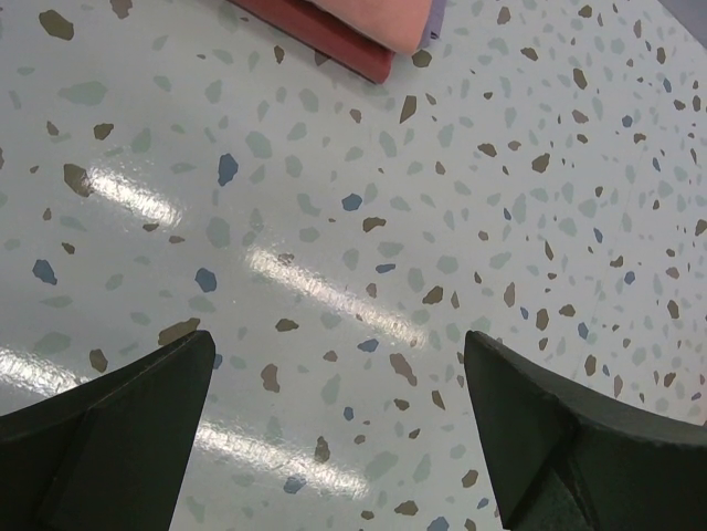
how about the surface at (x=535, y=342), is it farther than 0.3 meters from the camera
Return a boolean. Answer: true
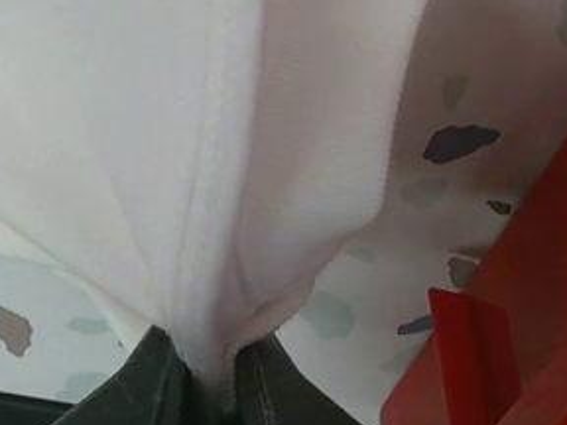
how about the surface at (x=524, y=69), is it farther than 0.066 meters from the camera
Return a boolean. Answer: true
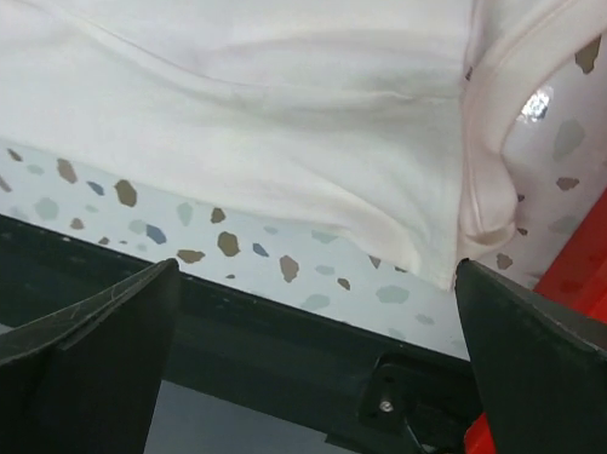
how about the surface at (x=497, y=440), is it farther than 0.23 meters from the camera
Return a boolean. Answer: false
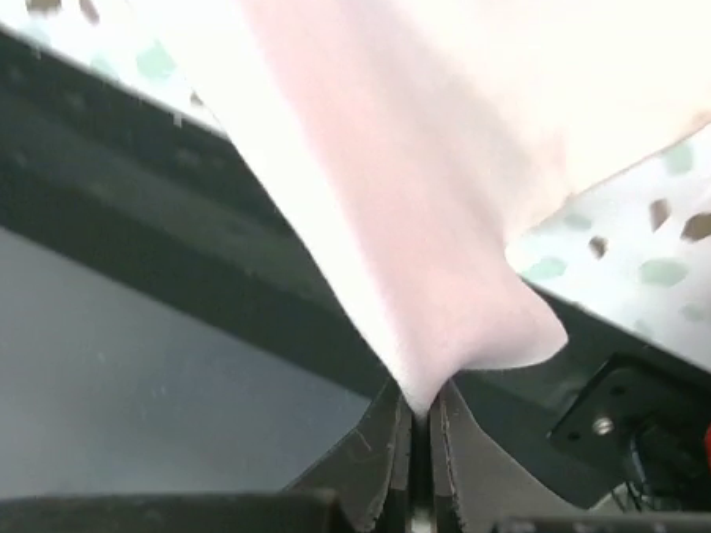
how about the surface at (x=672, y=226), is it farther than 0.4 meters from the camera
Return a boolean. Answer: false
